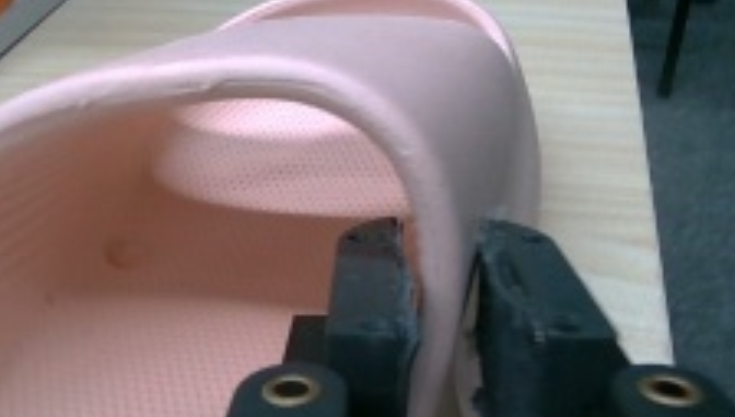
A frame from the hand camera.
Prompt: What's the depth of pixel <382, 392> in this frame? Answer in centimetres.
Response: About 7.2 cm from the camera.

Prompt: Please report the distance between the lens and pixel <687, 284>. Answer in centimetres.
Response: 97.8 cm, roughly.

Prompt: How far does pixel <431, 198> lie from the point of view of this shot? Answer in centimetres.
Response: Estimated at 8.2 cm.

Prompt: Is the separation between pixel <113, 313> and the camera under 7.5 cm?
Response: No.

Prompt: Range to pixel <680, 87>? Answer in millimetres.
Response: Estimated at 1344 mm.

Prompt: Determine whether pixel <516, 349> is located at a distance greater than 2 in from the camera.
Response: Yes.

